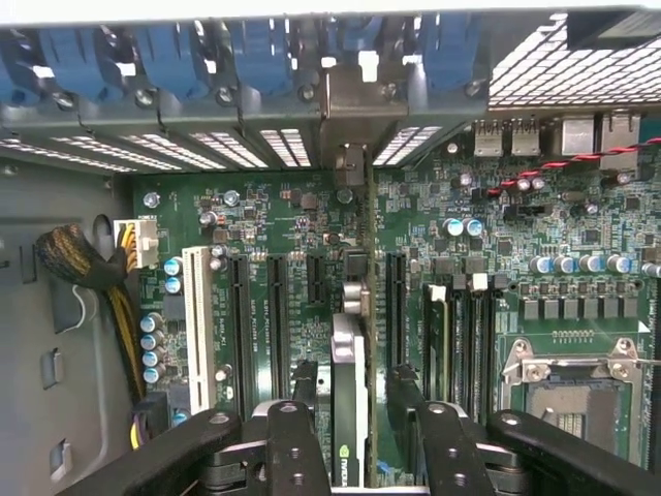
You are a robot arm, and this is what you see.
Distance of the open processor socket located at (572, 386) from the lens? Answer: ~217 mm
Distance of pixel (447, 352) from the lens? Answer: ~213 mm
Distance of pixel (426, 345) from the lens? Answer: ~216 mm
